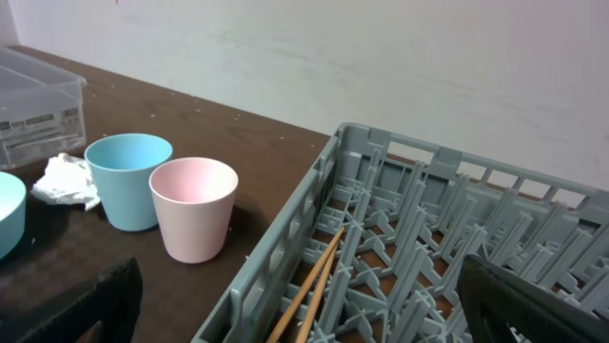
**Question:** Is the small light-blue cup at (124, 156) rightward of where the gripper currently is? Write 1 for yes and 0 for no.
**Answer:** 0

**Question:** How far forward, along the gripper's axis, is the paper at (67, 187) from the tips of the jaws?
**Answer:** 21.6 centimeters

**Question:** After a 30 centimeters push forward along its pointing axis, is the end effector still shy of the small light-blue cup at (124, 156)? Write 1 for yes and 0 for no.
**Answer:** 0

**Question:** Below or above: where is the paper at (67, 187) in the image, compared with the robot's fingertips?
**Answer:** Above

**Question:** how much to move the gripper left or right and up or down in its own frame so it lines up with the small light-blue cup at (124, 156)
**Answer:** Left by 19.1 centimeters / down by 5.2 centimeters

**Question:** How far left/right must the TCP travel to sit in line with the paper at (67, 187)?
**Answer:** Left by 25.2 centimeters

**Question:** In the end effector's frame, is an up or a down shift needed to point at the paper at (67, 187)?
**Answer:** Down

